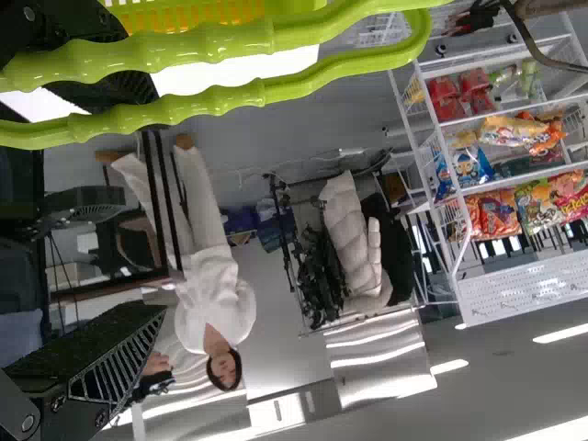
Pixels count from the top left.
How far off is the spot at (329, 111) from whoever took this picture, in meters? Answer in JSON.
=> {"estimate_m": 2.53}
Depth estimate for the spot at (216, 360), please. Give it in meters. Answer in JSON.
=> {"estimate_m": 2.12}
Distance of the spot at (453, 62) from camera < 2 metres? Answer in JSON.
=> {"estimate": true}
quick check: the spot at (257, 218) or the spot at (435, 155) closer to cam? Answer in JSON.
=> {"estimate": "spot at (435, 155)"}
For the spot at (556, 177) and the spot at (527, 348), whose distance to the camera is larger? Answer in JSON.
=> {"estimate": "spot at (527, 348)"}
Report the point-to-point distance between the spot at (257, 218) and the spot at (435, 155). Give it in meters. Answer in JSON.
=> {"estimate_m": 2.94}
